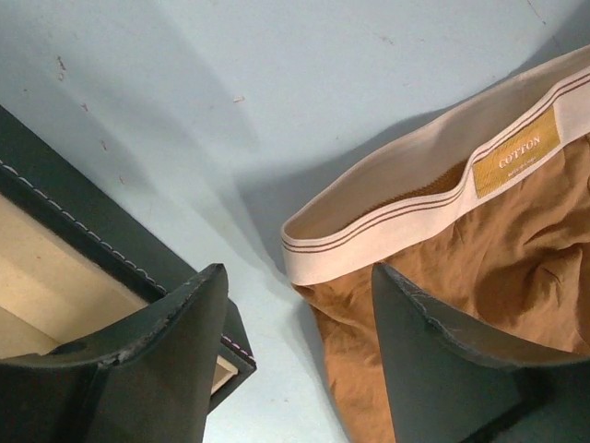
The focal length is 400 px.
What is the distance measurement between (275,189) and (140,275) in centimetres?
7.4

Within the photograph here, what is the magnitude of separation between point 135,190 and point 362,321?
0.406ft

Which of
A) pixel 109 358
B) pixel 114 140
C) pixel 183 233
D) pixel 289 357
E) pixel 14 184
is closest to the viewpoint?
pixel 109 358

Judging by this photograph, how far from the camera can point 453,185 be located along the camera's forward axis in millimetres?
185

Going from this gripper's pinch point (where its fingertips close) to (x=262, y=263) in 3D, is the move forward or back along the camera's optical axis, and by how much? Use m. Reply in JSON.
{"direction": "forward", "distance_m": 0.045}

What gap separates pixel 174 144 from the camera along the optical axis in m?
0.164

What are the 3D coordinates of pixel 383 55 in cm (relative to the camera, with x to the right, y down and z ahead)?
(4.0, -7.5, 17.8)

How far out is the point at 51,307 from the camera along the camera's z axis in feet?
0.547

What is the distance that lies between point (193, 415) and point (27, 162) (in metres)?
0.092

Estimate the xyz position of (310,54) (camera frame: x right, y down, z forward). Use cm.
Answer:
(0.6, -7.1, 16.8)

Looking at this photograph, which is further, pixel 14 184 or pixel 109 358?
pixel 14 184

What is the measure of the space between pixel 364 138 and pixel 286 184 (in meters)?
0.043

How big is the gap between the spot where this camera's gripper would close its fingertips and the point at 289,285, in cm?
5.6

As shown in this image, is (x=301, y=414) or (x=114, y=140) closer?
(x=114, y=140)

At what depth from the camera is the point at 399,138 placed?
189 mm

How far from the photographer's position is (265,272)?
196 mm

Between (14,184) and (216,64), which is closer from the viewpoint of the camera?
(14,184)

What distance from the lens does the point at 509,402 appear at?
52 mm

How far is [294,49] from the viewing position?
0.166 m

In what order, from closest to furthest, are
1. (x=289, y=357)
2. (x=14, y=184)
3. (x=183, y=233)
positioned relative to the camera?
(x=14, y=184) < (x=183, y=233) < (x=289, y=357)

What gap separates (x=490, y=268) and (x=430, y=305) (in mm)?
150

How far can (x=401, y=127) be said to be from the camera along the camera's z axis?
19.3 centimetres

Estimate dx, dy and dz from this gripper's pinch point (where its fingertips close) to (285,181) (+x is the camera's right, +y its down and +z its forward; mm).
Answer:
(-5, -38, 35)

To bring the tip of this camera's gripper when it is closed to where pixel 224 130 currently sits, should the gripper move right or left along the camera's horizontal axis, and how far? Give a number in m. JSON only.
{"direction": "left", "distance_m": 0.031}

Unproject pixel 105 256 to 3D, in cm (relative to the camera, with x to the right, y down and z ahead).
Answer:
(-6.0, 1.1, 12.5)

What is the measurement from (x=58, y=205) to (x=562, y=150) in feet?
0.762

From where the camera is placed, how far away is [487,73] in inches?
7.74
